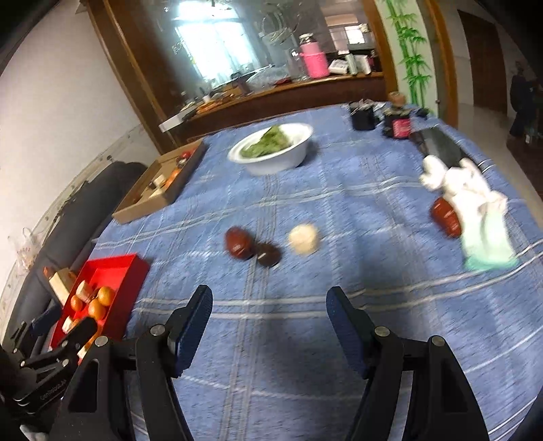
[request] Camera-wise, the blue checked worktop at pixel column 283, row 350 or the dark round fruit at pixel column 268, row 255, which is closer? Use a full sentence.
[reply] Of the blue checked worktop at pixel column 283, row 350 and the dark round fruit at pixel column 268, row 255, nearest the camera position is the blue checked worktop.
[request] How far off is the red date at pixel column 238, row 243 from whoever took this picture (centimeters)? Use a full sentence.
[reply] The range from the camera to the red date at pixel column 238, row 243 is 23 centimeters.
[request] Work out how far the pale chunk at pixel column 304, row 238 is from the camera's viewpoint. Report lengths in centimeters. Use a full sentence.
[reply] The camera sees the pale chunk at pixel column 304, row 238 at a depth of 20 centimeters.
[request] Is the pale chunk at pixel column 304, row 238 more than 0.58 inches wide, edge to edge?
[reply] yes
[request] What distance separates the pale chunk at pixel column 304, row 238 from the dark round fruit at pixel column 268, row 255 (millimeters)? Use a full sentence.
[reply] Measured in 3D, the distance from the pale chunk at pixel column 304, row 238 to the dark round fruit at pixel column 268, row 255 is 40 millimeters.
